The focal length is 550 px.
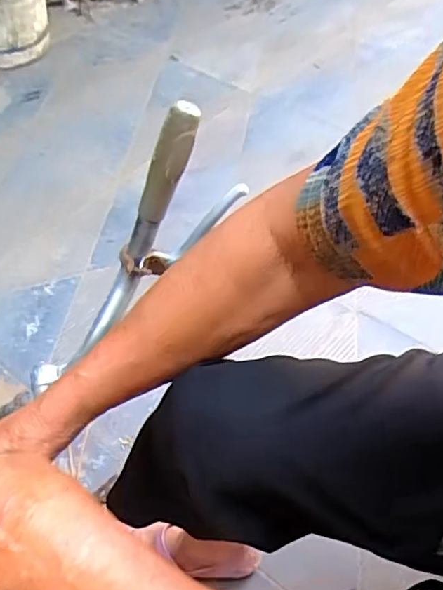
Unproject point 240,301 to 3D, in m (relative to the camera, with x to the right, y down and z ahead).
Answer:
(0.011, 0.006, 0.357)

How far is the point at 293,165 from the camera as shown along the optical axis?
142.2 centimetres

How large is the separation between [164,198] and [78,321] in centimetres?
52.4

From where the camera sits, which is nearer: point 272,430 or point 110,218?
point 272,430

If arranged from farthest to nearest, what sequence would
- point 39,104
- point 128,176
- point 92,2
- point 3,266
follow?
point 92,2, point 39,104, point 128,176, point 3,266

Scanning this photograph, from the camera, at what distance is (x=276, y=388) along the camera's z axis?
356 millimetres

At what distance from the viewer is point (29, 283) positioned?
1039 millimetres

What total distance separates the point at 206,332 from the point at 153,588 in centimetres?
18.5

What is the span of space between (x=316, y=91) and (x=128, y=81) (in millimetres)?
487

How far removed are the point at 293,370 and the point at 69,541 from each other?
202 millimetres

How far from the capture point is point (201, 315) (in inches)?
14.06

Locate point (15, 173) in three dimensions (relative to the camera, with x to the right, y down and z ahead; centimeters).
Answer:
(-45.2, -25.6, 124.5)

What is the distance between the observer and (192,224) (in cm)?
119.0

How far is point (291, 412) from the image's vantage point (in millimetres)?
345

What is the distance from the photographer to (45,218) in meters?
1.165

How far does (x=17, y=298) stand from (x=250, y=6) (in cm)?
131.6

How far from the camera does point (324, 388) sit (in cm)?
36.1

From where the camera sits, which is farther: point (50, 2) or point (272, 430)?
point (50, 2)

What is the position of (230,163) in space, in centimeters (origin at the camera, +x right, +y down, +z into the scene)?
(1.4, -28.9, 138.3)

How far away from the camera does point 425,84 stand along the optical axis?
0.852ft

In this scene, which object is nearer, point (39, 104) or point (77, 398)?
point (77, 398)

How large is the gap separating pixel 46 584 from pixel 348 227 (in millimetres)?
219

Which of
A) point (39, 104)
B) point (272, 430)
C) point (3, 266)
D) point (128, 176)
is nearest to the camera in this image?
point (272, 430)
